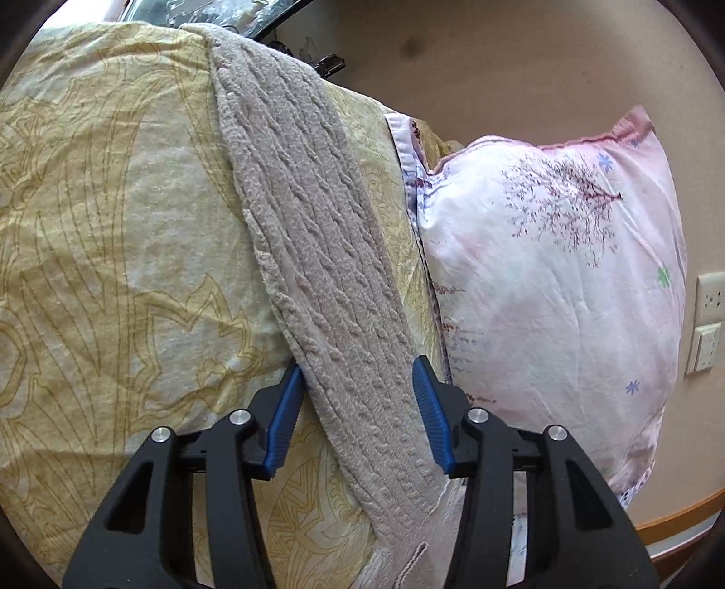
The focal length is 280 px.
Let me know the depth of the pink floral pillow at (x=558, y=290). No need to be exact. About 0.19 metres
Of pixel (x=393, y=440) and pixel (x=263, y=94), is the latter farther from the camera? Nope
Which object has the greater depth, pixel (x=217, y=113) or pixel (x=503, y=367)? Pixel (x=503, y=367)
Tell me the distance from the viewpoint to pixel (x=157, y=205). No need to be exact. About 0.08 metres
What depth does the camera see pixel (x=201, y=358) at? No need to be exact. About 0.09 metres
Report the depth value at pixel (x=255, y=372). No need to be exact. About 0.11 metres
